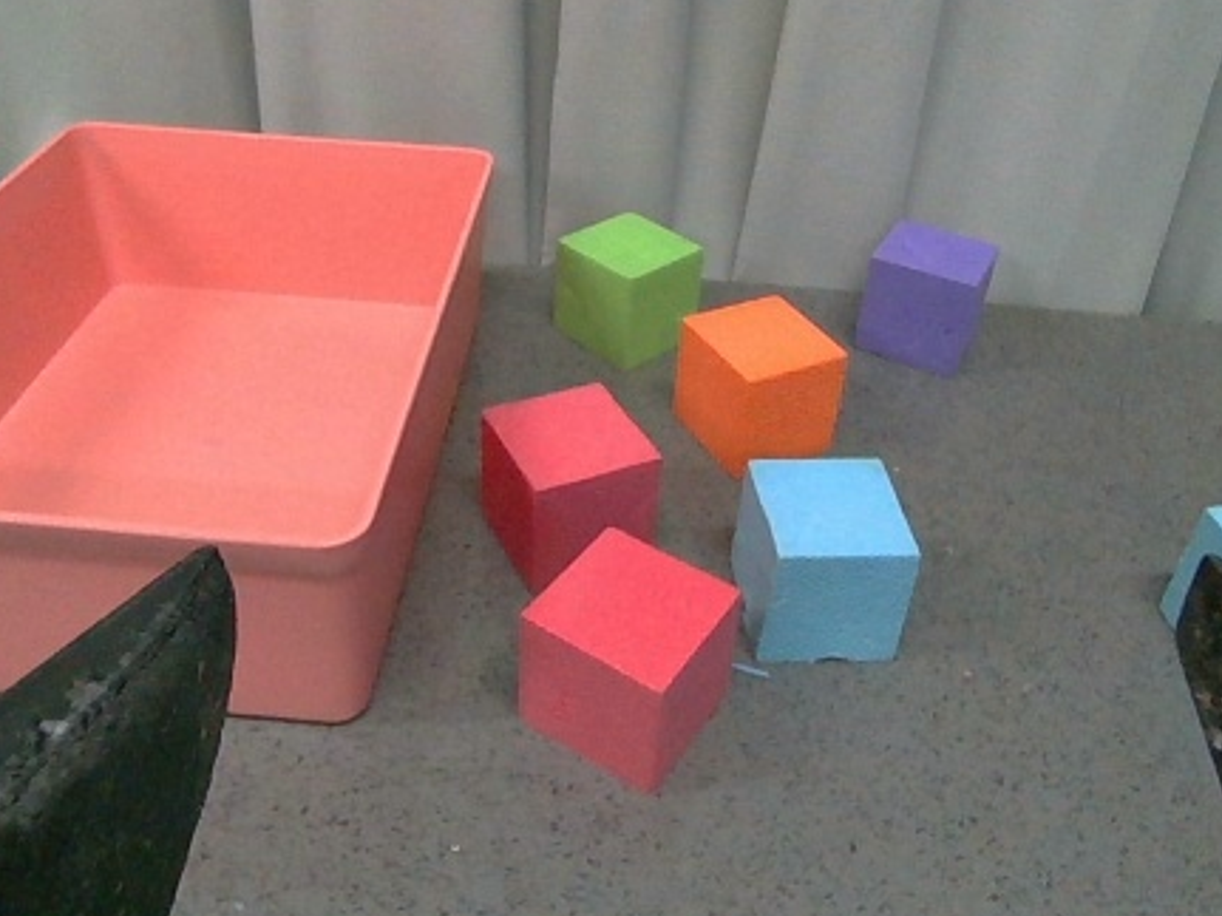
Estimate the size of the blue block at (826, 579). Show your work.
Real span: about 8.0 cm
Edges: (826, 460), (826, 656)
Span in pixels = 656 - 460 = 196 px
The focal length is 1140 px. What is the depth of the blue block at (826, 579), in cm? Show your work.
Distance = focal length * real span / span in pixels = 1140 * 8.0 / 196 = 46.5 cm
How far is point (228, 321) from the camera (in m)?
0.66
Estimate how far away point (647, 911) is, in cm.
37.0
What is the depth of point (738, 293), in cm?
72.3
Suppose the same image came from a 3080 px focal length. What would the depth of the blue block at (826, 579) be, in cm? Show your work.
Distance = focal length * real span / span in pixels = 3080 * 8.0 / 196 = 125.7 cm
